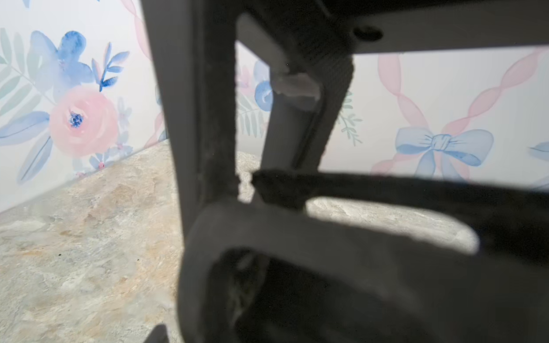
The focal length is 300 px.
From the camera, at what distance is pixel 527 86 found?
0.503 metres

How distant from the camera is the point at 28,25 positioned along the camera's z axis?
384mm

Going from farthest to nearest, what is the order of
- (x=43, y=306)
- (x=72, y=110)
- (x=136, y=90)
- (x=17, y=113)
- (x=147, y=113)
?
(x=147, y=113) → (x=136, y=90) → (x=72, y=110) → (x=17, y=113) → (x=43, y=306)

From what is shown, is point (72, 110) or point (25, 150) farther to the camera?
point (72, 110)

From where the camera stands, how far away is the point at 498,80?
510 mm

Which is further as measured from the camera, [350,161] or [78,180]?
[350,161]

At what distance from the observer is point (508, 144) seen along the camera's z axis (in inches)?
21.24

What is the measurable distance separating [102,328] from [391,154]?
535 millimetres

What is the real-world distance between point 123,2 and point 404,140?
0.586 metres

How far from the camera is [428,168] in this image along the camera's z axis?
1.930 feet

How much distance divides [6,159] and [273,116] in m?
0.497

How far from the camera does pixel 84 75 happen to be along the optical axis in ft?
1.594

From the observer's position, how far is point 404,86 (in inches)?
21.69

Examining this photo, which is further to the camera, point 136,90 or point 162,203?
point 136,90

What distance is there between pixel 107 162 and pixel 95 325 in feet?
1.283

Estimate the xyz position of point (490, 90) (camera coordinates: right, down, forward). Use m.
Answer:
(0.337, -0.121, 0.519)

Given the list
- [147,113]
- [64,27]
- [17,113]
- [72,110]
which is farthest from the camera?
[147,113]

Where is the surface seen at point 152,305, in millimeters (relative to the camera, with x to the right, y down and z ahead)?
(-121, 124, 281)

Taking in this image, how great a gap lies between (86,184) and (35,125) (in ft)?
0.380

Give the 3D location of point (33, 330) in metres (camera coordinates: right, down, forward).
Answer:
(-0.216, 0.133, 0.239)

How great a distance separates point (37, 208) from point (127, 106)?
27.2 centimetres

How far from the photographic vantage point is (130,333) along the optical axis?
252 millimetres

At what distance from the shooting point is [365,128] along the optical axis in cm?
59.5
